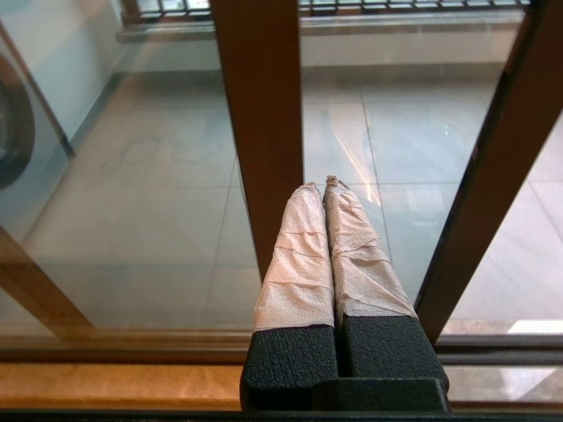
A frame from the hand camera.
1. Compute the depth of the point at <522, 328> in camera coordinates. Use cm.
approx. 110.1 centimetres
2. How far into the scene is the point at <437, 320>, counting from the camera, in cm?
approx. 94.8 centimetres
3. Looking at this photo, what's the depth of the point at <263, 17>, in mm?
approx. 360 millimetres
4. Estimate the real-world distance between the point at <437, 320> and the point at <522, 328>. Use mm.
approx. 361 millimetres
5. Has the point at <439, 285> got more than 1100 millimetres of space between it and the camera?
no
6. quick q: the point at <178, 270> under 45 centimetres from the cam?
no
